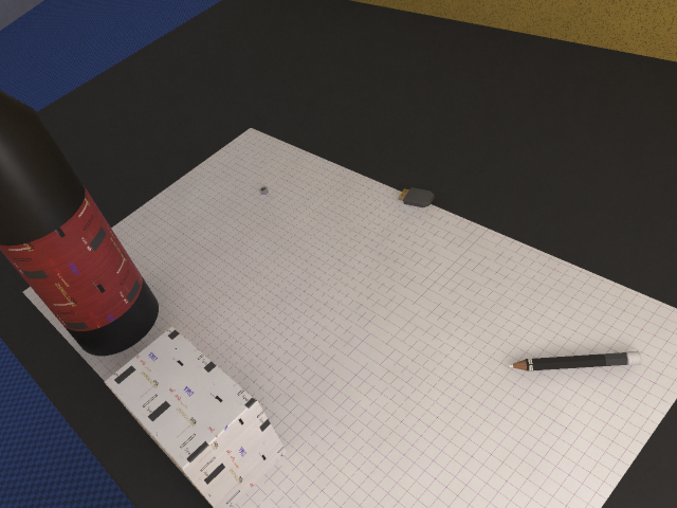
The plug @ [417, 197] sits 68.0 centimeters from the camera.
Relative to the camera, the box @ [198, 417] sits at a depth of 45.6 centimeters.
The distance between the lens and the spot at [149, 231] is 75.8 centimeters.
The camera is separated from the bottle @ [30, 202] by 50.3 centimeters.
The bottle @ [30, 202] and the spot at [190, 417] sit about 21.5 centimeters from each other.
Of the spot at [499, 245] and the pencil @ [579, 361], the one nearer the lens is the pencil @ [579, 361].
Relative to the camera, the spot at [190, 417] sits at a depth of 45.8 centimeters.
